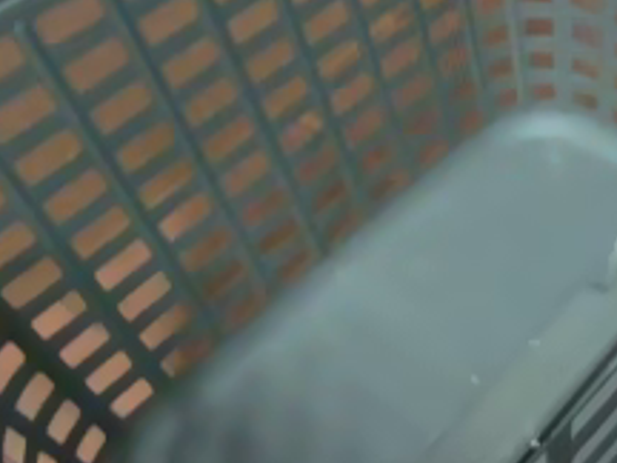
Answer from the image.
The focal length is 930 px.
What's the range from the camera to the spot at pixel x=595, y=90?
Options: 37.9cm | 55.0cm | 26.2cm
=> 55.0cm
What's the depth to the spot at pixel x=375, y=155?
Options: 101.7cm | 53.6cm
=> 53.6cm
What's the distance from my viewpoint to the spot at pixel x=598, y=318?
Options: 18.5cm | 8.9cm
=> 18.5cm
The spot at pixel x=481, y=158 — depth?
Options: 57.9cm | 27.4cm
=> 57.9cm
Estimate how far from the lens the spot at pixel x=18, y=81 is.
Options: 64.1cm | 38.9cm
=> 38.9cm
